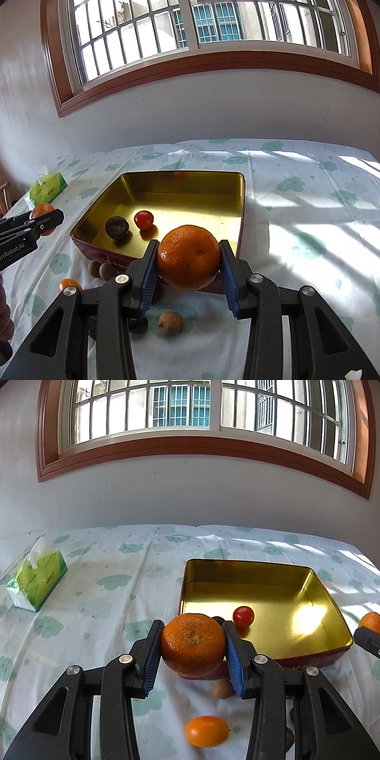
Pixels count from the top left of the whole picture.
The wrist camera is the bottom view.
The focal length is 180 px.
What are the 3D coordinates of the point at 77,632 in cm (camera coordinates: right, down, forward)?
(-17.0, 9.1, 22.1)

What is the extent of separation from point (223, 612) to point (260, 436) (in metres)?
0.687

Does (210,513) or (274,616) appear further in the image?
(210,513)

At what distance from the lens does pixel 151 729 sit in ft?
0.418

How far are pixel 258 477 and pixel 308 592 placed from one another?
1.480 feet

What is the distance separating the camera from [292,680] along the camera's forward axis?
0.200ft

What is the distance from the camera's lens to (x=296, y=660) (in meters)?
0.150

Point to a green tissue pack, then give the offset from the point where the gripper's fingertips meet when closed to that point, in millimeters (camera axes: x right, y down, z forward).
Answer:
(37, 583), offset (-285, -20, 116)

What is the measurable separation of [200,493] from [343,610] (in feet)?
1.820

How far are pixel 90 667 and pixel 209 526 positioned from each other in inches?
18.05

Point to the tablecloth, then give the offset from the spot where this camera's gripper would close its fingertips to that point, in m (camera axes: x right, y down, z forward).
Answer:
(103, 596), offset (-0.151, 0.004, 0.156)

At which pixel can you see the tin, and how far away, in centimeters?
(261,568), 29.6 centimeters

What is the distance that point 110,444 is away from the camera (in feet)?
1.569

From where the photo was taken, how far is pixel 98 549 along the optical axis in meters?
0.416

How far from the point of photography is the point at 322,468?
47.2 centimetres

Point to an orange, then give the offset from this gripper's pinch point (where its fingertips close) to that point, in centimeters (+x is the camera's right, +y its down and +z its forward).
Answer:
(193,644), offset (0.0, -0.1, -3.8)

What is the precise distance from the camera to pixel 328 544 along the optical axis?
485 mm

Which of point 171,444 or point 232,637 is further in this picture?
point 171,444

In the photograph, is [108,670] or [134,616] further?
[134,616]

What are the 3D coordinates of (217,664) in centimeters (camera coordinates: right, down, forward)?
(1.6, 5.4, 9.2)

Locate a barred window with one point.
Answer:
(191, 409)

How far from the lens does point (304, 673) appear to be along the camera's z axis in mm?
60
